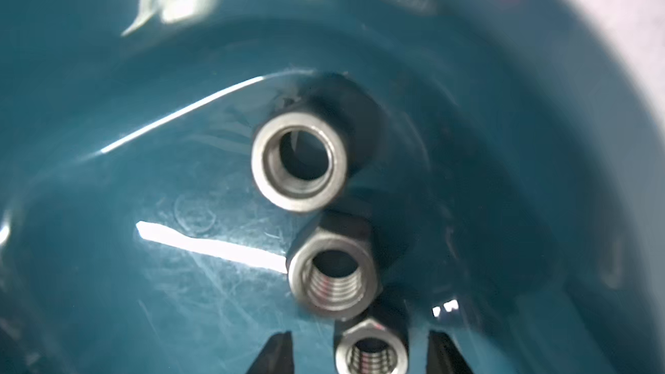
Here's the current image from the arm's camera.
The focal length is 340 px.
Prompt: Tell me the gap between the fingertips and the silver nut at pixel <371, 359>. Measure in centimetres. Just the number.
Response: 0.4

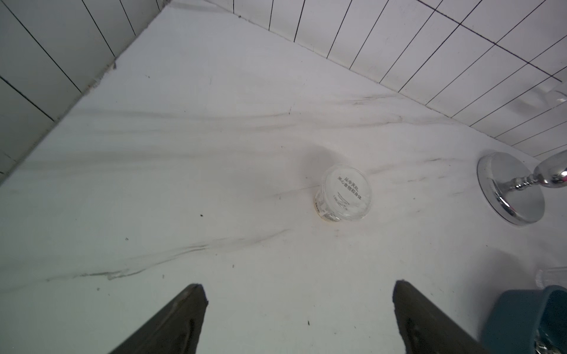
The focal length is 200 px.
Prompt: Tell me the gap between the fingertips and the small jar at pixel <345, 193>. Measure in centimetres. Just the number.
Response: 16.7

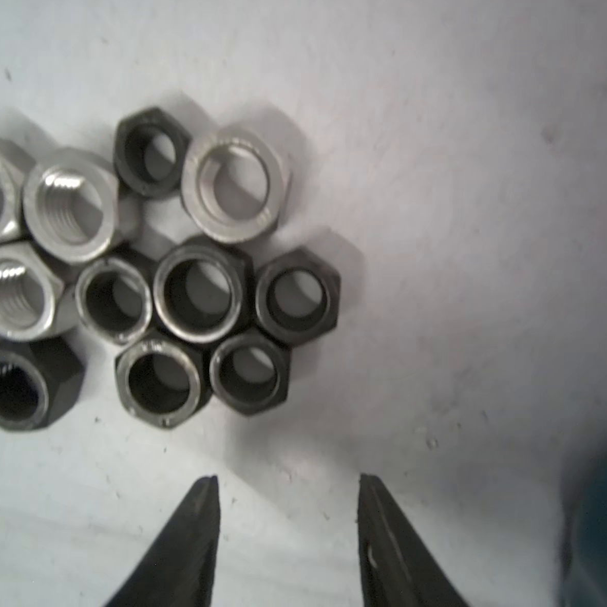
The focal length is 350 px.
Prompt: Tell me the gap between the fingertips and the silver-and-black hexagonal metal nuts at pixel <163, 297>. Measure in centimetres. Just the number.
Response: 6.1

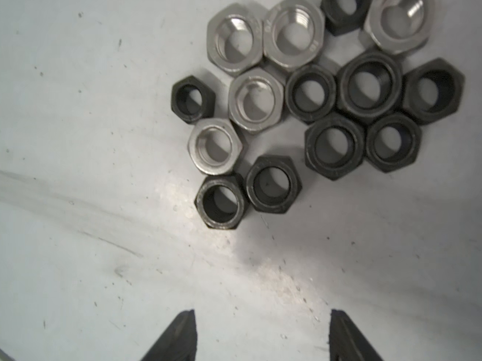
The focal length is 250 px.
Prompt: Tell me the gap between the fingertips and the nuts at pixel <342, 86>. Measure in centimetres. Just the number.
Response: 9.2

